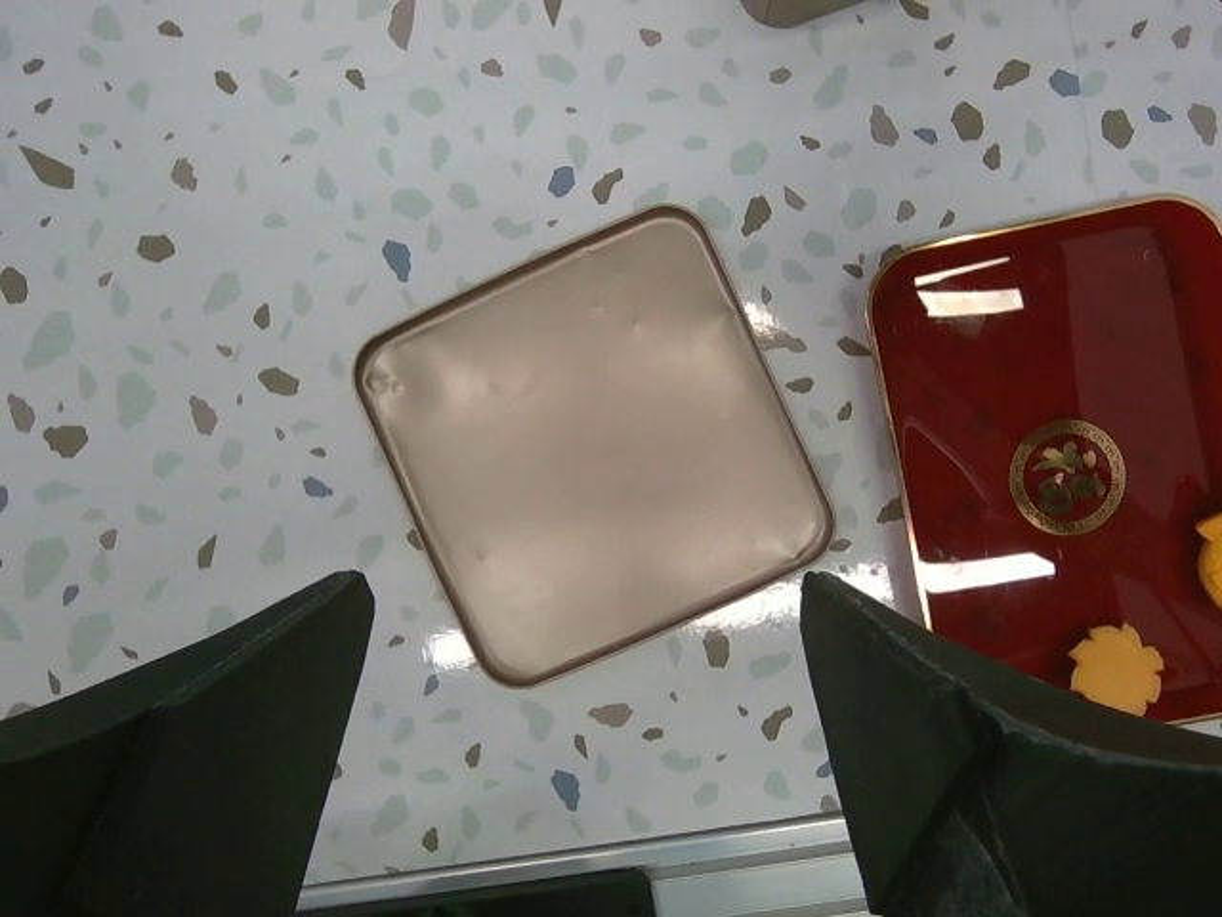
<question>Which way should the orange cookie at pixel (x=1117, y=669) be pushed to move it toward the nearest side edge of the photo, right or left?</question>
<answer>right</answer>
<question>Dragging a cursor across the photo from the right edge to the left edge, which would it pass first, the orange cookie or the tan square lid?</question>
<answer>the orange cookie</answer>
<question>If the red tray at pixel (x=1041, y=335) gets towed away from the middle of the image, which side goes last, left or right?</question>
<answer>left</answer>
